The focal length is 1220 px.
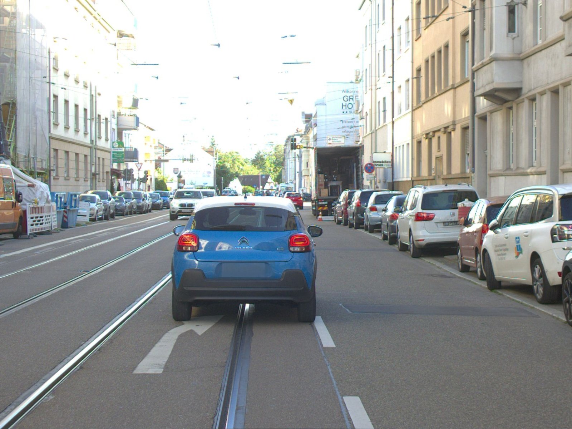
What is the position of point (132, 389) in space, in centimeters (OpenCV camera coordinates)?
(-121, 137, 963)

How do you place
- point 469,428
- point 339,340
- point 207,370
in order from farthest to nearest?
point 339,340
point 207,370
point 469,428

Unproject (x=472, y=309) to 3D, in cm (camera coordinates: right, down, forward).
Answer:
(259, 131, 1706)

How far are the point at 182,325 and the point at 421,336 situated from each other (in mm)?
2703

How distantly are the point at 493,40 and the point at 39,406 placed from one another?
3090cm

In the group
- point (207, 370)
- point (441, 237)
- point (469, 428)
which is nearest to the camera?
point (469, 428)

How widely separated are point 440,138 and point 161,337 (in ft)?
144

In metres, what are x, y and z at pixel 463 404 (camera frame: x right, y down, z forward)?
(1.32, 1.40, 9.10)

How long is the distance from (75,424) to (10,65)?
39.4 metres

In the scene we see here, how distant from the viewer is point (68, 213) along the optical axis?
48083 millimetres

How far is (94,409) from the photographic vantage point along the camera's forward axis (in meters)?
8.68

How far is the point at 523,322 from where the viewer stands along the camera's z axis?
15.4 metres

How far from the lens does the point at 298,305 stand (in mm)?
13682

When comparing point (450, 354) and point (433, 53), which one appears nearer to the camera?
point (450, 354)

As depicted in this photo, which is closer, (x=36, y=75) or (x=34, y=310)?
(x=34, y=310)

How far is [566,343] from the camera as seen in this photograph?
13.2 meters

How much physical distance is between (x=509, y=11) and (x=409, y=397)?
27.6 metres

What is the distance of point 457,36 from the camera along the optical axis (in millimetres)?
49532

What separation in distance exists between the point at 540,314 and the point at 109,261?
1244cm

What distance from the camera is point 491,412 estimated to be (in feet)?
29.0

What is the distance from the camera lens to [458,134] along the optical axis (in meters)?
50.2

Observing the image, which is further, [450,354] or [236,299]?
[236,299]

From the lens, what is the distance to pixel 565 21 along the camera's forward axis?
31.4 metres
